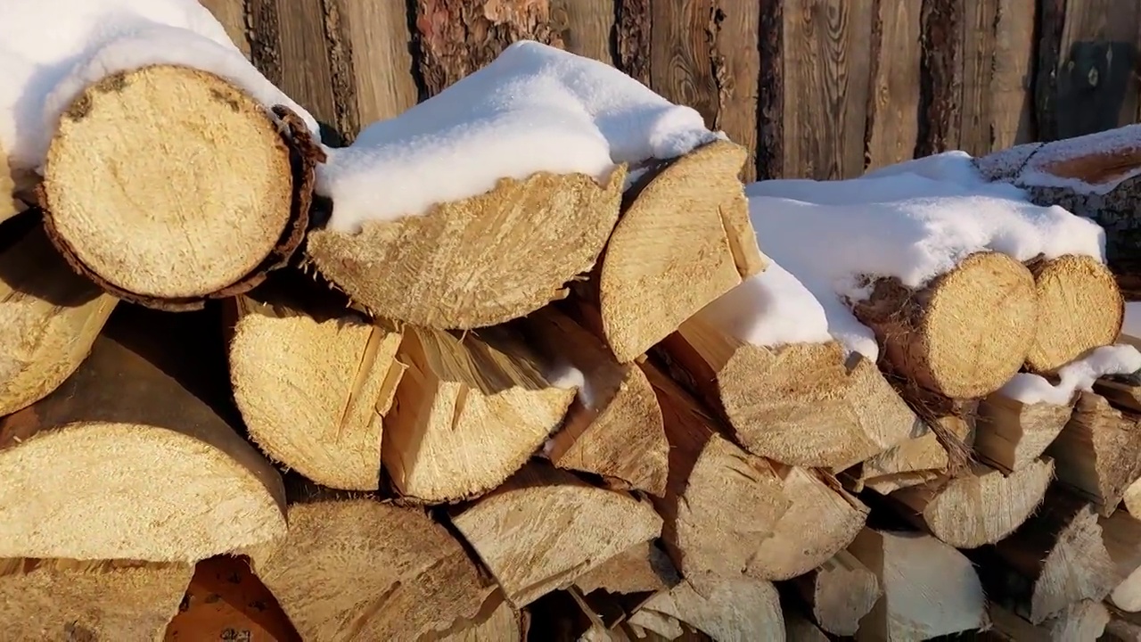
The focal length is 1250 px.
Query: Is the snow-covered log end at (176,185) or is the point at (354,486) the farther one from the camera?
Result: The point at (354,486)
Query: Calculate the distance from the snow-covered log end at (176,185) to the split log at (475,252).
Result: About 9 inches
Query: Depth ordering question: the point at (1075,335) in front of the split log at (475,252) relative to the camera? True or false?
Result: False
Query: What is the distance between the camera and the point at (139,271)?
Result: About 34 inches
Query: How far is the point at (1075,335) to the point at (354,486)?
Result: About 29 inches
